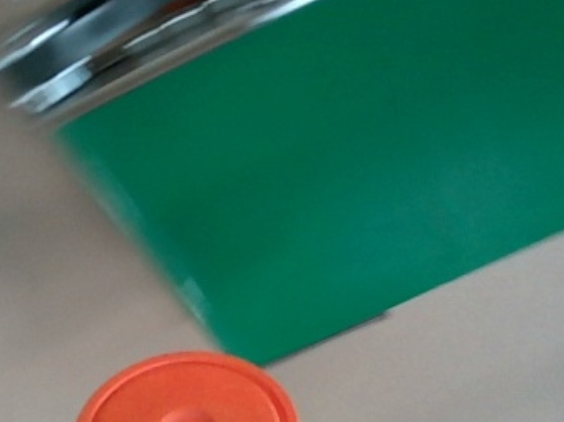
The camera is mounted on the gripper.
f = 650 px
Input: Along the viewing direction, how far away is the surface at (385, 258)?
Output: I'd estimate 274 mm.
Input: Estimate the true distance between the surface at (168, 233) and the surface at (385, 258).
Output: Somewhere around 92 mm.
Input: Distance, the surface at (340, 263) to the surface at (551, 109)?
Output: Close to 98 mm.
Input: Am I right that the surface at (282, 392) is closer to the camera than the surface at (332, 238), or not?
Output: yep
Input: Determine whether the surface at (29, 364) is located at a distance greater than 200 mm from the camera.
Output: yep
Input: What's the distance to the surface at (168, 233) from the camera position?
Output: I'd say 245 mm.
